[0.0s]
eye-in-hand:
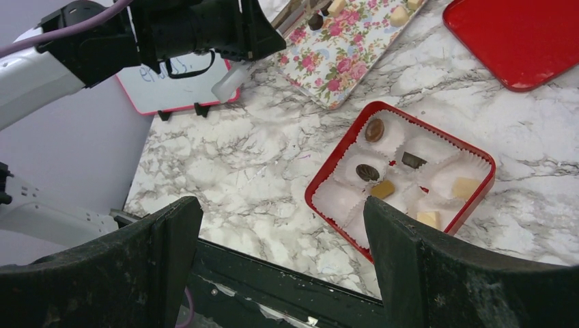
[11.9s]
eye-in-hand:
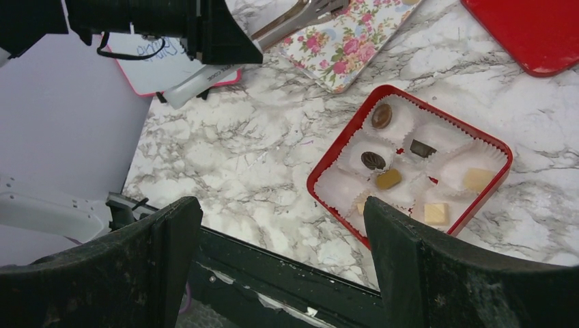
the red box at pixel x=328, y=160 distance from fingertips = 28.9 cm
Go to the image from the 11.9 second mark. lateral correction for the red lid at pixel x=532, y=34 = right
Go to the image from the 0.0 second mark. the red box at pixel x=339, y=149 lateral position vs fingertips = right: 7.7 cm
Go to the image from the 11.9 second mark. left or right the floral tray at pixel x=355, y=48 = right
